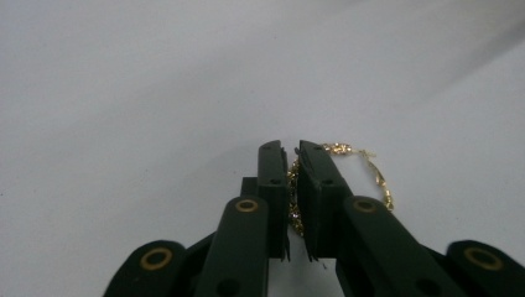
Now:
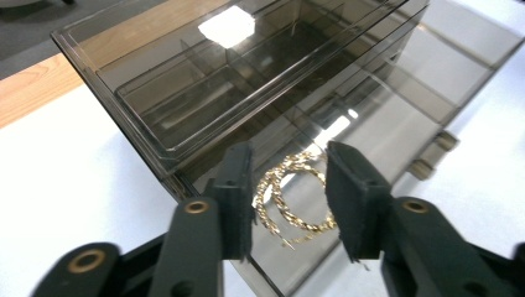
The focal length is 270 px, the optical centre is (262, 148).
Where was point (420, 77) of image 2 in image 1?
out of view
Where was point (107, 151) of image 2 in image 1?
out of view
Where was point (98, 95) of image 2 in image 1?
out of view
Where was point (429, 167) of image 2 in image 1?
out of view
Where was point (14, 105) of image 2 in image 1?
out of view
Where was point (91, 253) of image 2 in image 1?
on the gripper
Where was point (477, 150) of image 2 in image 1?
out of view
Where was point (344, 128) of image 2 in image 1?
out of view
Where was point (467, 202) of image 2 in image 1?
out of view
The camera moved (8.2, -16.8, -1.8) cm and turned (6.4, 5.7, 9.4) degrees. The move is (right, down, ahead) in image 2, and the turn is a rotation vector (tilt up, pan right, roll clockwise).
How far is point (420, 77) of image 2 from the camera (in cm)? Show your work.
In image 1: out of view, so can't triangulate
Depth ≈ 28.6 cm
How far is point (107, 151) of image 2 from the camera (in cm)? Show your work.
In image 1: out of view, so can't triangulate
Depth ≈ 23.9 cm
